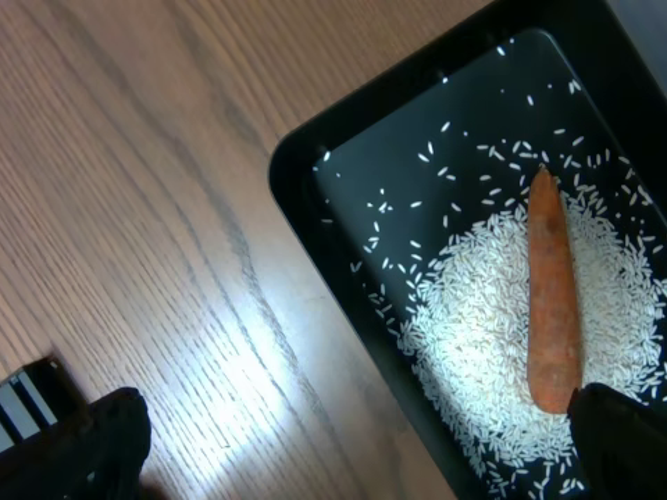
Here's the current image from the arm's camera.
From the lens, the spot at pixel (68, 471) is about 8 cm away.
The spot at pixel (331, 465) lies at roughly 28 cm from the camera.
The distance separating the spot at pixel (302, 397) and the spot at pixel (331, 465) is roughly 5 cm.
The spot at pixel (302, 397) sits 28 cm from the camera.
